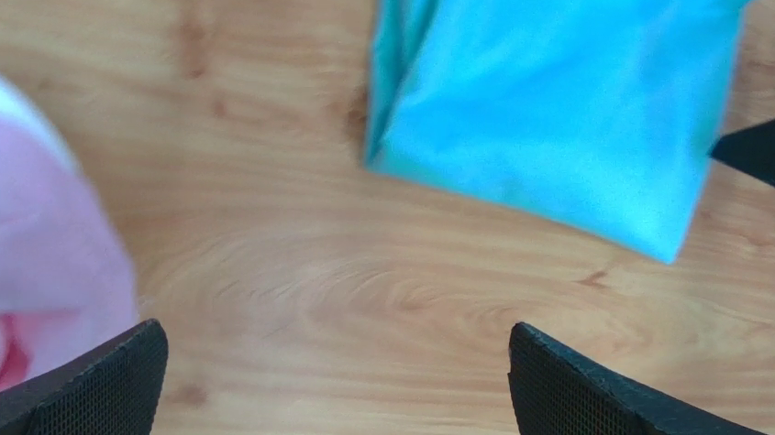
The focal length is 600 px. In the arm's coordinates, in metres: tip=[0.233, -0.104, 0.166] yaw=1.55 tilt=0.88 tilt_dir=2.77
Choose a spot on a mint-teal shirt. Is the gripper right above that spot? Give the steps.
Mint-teal shirt: at (559, 74)
Going straight down, the gripper lands at: (216, 277)
Offset right in the picture ~ 0.184 m
Offset up in the picture ~ 0.111 m
Picture right, in the arm's axes = (cos(yaw), sin(yaw)) = (cos(1.55), sin(1.55)) = (0.021, 1.000)
Picture up, in the arm's axes = (-sin(yaw), cos(yaw)) = (-1.000, 0.021)
Move = offset right * picture right + offset up * picture up = 0.184 * (0.021, 1.000) + 0.111 * (-1.000, 0.021) = (-0.107, 0.186) m
New position = tip + move = (0.233, -0.104) + (-0.107, 0.186) = (0.126, 0.082) m
Distance to move = sqrt((-0.107)**2 + 0.186**2) = 0.215 m
Lined up (within 0.02 m)? 0.215 >= 0.02, so no
